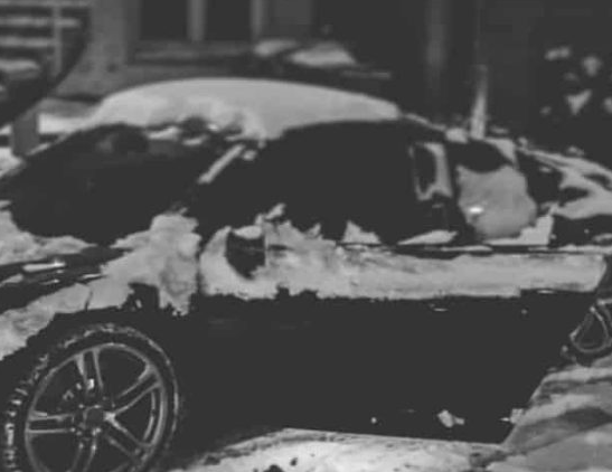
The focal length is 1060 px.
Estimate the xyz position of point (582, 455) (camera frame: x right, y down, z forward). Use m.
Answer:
(1.14, 0.91, 4.46)

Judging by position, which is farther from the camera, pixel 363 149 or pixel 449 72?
pixel 449 72

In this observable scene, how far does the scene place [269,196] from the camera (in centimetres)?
465

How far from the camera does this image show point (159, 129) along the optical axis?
520cm

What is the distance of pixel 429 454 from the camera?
14.5 ft

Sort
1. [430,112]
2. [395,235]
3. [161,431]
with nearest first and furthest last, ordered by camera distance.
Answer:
[161,431]
[395,235]
[430,112]

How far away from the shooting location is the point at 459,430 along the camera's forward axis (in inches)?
171

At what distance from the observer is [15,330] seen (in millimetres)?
3698

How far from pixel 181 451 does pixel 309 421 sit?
0.55 metres

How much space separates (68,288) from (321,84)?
7475mm

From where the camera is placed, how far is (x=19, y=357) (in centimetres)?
366

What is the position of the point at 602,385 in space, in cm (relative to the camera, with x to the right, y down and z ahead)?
(145, 73, 528)

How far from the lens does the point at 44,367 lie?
370 cm

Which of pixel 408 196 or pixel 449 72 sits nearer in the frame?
pixel 408 196

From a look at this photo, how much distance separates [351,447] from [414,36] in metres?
7.93

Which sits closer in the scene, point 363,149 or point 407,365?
point 407,365

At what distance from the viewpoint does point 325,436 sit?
15.0ft

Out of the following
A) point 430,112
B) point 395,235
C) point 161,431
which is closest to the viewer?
point 161,431

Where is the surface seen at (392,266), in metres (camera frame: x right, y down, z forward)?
(0.35, 0.13, 4.39)

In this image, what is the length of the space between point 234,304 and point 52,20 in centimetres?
628

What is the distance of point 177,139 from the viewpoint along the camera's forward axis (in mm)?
5051

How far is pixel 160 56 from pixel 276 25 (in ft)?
5.17

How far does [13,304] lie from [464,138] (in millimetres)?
2887
